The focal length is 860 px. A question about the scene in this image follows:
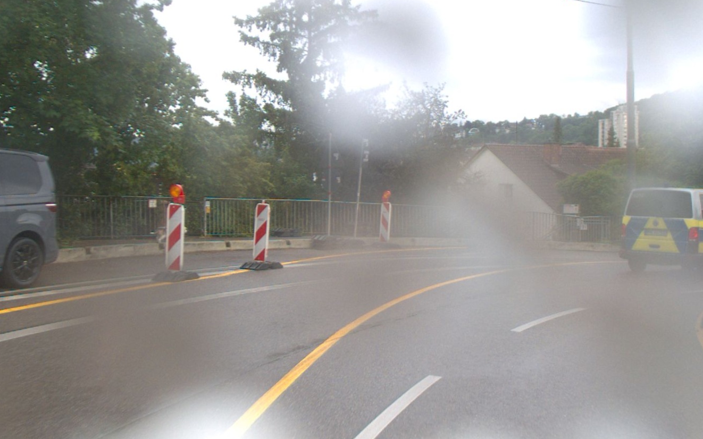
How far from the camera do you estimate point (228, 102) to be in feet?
101

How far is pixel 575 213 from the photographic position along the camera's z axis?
34.2 m

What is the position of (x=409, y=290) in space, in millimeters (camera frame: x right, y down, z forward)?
(905, 1069, 13714)

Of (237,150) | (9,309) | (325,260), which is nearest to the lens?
(9,309)

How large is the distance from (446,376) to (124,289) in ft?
20.5

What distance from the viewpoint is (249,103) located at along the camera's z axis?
3083 cm

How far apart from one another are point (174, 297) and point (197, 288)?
1109mm

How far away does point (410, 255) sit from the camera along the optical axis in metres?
20.7

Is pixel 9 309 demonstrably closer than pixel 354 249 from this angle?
Yes

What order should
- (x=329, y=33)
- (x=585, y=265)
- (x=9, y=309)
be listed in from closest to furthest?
(x=9, y=309) → (x=585, y=265) → (x=329, y=33)

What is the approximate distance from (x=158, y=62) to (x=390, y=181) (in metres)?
12.0

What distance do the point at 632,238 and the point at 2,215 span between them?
1398 cm

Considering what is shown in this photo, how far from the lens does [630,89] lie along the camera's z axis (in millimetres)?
33458

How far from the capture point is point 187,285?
43.3 ft

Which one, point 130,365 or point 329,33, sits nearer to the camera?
point 130,365

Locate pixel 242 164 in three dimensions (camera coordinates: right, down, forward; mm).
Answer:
(-3173, -1528, 24866)

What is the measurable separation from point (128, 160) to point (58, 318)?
10.4 m

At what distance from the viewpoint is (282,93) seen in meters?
31.7

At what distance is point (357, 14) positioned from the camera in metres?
35.8

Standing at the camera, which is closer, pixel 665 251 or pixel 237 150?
pixel 665 251

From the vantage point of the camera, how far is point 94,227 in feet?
64.2

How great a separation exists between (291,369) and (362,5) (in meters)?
30.2

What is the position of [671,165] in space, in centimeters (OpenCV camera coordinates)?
(1363, -221, 3748)
